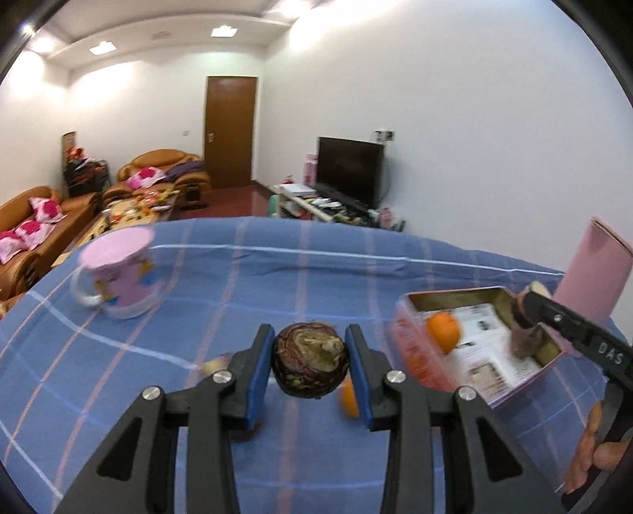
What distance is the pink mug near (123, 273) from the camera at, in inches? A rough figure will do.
Estimated at 8 inches.

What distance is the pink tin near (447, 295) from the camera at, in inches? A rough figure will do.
Estimated at 10 inches.

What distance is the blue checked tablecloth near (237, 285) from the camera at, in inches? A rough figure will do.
Estimated at 12 inches.

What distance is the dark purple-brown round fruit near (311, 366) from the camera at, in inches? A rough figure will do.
Estimated at 4 inches.

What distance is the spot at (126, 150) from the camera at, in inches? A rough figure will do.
Estimated at 106 inches.

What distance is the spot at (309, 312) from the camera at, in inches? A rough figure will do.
Estimated at 11 inches.

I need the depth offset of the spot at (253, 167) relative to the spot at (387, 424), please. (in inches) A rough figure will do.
My estimate is 156 inches.

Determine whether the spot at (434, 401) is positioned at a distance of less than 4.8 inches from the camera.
Yes.

